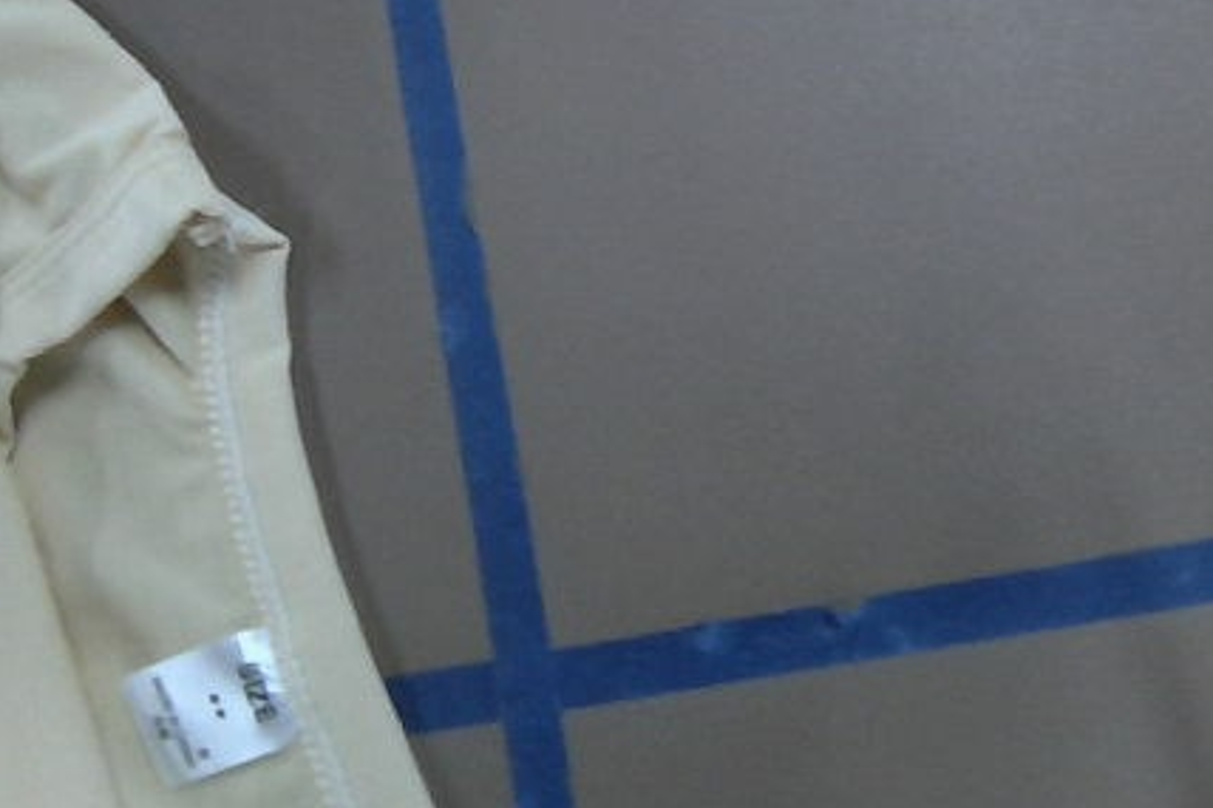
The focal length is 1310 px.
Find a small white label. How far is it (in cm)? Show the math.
Location: (216, 704)
Edge pixels: (142, 731), (282, 685)
Span in the image = sqrt((282 - 142)**2 + (731 - 685)**2) = 147 px
Real span ~ 2.6 cm
Depth = focal length * real span / span in the image = 1310 * 2.6 / 147 = 23.2 cm
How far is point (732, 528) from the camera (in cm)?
22.0
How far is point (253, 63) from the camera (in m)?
0.246
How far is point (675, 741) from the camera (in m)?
0.214
